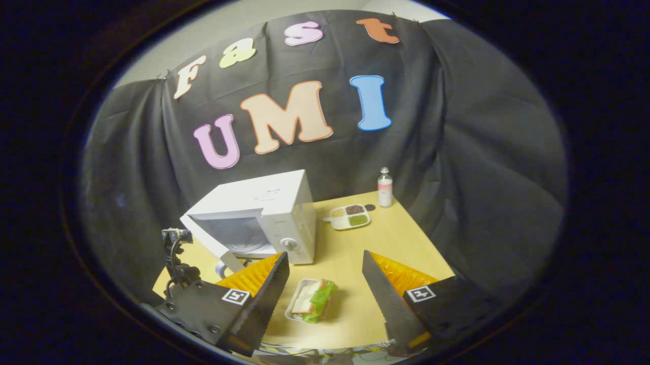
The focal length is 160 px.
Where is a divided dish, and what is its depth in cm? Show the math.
Location: (349, 217)
Endpoints: (328, 220), (368, 213)
Apparent span = sqrt((368 - 328)^2 + (220 - 213)^2) = 41 px
Real span: about 16.8 cm
Depth = focal length * real span / apparent span = 160 * 16.8 / 41 = 65.6 cm
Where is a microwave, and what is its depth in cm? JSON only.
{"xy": [263, 218], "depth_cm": 36.5}
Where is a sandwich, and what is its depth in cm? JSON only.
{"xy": [312, 299], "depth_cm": 25.2}
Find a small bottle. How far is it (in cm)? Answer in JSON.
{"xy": [384, 187], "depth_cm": 63.5}
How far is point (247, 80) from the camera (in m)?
0.519
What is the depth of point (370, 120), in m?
0.639
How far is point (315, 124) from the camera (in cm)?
64.1
